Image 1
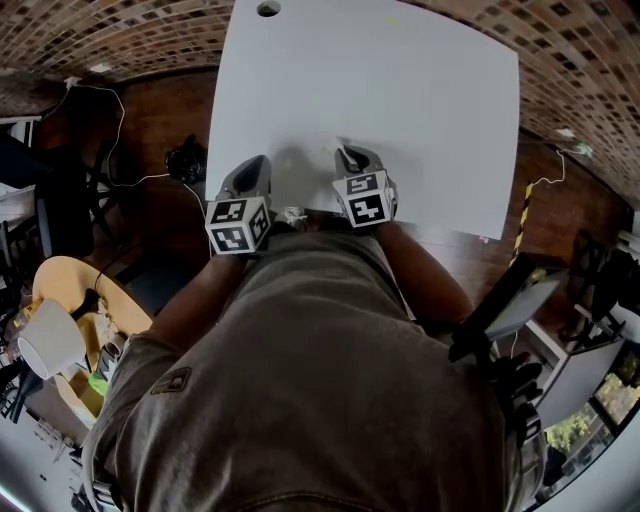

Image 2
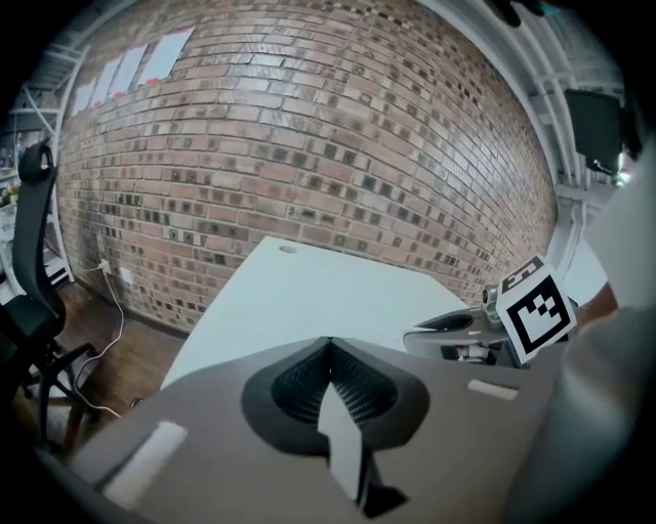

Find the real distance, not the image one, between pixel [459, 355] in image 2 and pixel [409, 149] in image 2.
67.8cm.
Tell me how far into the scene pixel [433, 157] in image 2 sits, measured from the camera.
50.6cm.
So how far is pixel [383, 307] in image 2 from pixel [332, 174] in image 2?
45.6cm.
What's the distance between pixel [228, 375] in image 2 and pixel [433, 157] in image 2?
83.6cm.
